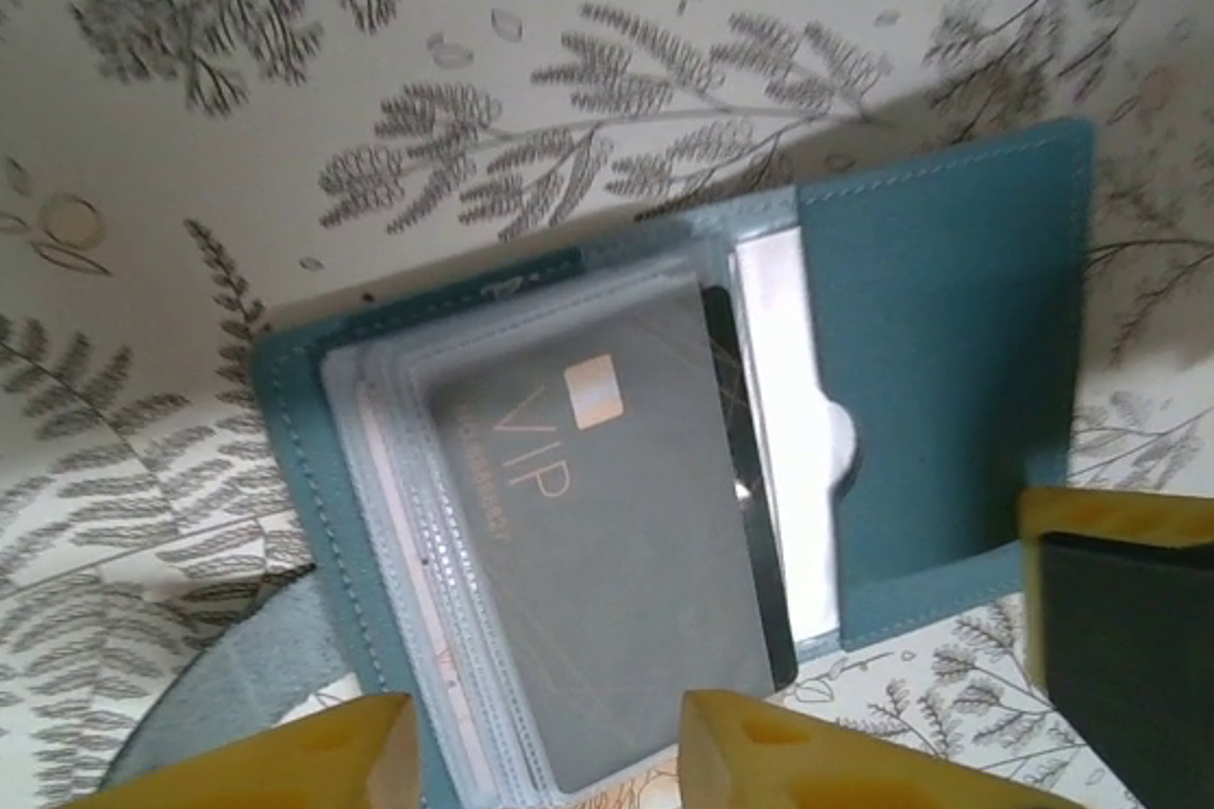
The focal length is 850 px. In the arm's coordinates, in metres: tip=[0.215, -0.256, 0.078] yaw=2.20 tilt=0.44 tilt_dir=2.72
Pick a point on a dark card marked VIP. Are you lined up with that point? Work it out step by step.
Dark card marked VIP: at (590, 525)
Where the gripper would land: (422, 551)
Offset right in the picture ≈ 0.029 m
Offset up in the picture ≈ 0.001 m
Picture right, in the arm's axes = (cos(yaw), sin(yaw)) = (cos(2.20), sin(2.20)) = (-0.589, 0.808)
Picture up, in the arm's axes = (-sin(yaw), cos(yaw)) = (-0.808, -0.589)
Move = offset right · picture right + offset up · picture up = 0.029 · (-0.589, 0.808) + 0.001 · (-0.808, -0.589) = (-0.018, 0.023) m
Goal = tip + move = (0.215, -0.256) + (-0.018, 0.023) = (0.197, -0.233) m
Length of the move = √((-0.018)² + 0.023²) = 0.029 m
Lined up (within 0.02 m)? 0.029 ≥ 0.02, so no
